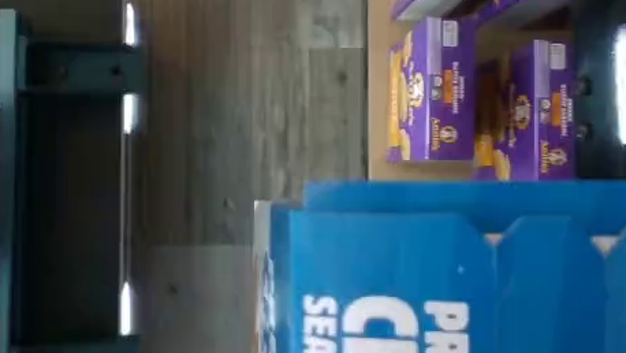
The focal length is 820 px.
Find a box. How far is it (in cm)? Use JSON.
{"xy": [433, 81], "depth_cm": 78.9}
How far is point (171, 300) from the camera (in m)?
1.009
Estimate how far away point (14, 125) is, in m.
0.629
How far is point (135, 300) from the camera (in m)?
1.005
